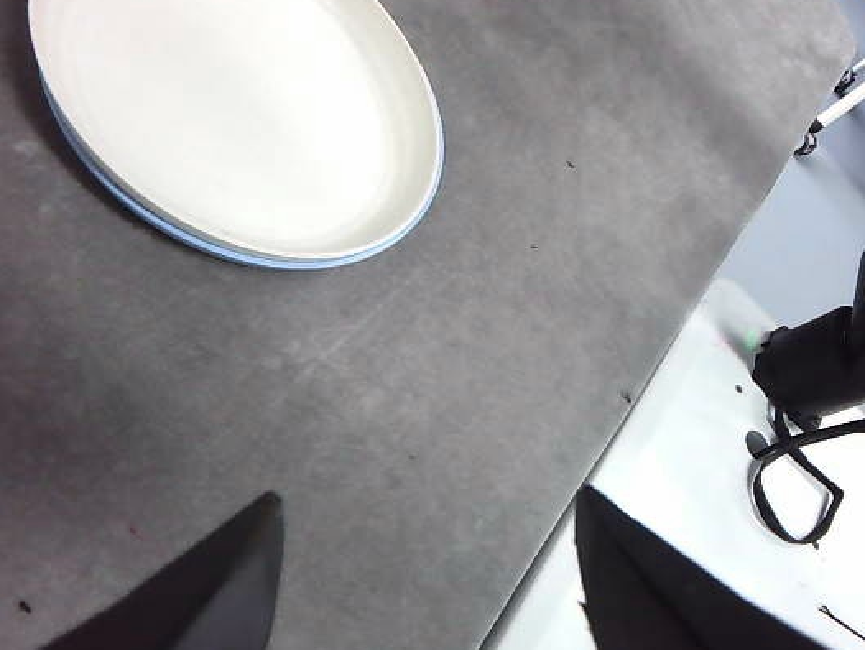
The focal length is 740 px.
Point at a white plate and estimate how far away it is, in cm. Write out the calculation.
Position in the image: (227, 74)
Edges: (53, 100), (434, 100)
Apparent size = 434 - 53 = 381 px
True size ≈ 19.9 cm
Depth = focal length · true size / apparent size = 740 · 19.9 / 381 = 38.7 cm
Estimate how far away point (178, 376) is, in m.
0.320
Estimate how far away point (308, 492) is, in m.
0.329
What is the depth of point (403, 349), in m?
0.382
